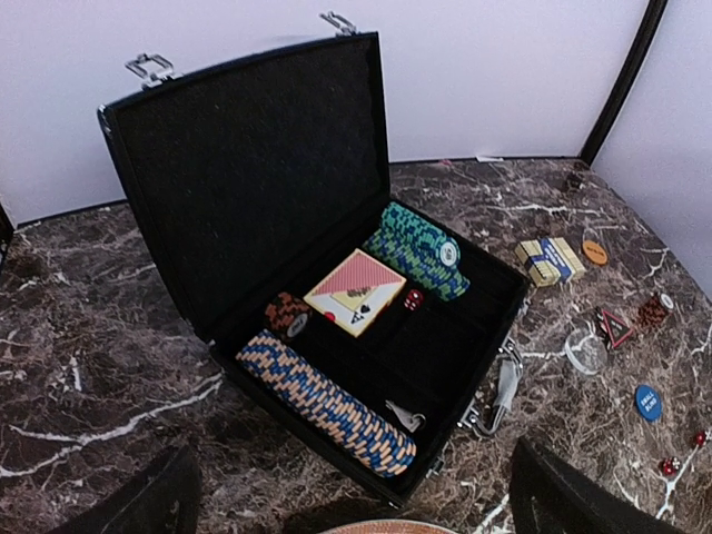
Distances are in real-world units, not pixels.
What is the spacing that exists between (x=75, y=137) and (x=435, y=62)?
496 mm

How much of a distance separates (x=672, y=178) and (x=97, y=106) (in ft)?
3.374

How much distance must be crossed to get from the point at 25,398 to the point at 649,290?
2.767 feet

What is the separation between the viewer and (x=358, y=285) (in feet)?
1.259

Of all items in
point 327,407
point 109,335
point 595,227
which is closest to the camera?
point 327,407

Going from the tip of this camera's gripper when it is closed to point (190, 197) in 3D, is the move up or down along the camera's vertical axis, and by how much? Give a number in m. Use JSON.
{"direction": "up", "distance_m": 0.107}

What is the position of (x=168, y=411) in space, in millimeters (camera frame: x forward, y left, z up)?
(296, 157, -126)

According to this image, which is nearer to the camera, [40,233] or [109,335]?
[109,335]

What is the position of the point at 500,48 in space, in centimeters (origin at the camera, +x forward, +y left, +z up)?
(50.3, -24.3, 34.8)

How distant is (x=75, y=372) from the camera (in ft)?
0.979

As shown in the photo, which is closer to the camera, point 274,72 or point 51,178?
point 274,72

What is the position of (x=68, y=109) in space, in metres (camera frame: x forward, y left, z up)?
(0.335, 0.323, 0.184)

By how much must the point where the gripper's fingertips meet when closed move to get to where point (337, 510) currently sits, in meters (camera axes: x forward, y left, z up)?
(0.169, 0.010, -0.138)

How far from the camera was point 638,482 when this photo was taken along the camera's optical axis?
0.283 m

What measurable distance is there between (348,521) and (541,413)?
0.718 feet

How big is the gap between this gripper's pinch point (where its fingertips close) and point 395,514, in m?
0.228

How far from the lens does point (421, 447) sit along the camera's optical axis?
278 millimetres

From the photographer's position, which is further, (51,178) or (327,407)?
(51,178)

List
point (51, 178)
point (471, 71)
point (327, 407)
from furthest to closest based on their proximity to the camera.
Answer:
1. point (471, 71)
2. point (51, 178)
3. point (327, 407)

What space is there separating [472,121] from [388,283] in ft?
1.274

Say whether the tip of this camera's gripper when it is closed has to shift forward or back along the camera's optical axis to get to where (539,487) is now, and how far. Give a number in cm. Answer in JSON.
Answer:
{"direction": "back", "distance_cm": 1.9}

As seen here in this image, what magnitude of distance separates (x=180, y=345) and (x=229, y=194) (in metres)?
0.156

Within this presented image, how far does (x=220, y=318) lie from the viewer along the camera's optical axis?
31.9 cm

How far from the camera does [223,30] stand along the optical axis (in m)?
0.355

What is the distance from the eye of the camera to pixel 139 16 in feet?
0.988

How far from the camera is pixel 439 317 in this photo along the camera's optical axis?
1.273 ft

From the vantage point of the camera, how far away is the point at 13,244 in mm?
382
